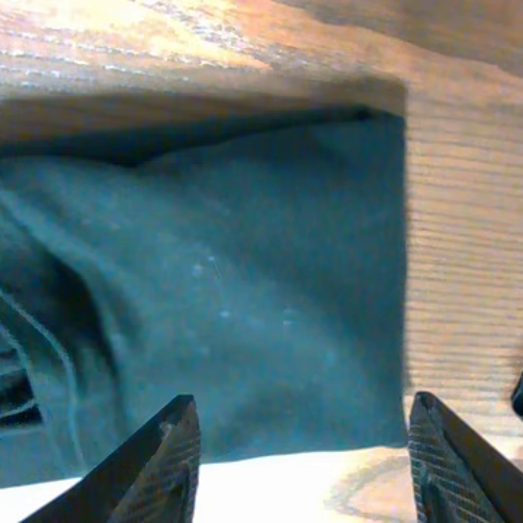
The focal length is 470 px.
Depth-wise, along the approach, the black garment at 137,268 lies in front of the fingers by 9.7 centimeters.
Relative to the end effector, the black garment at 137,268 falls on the left.
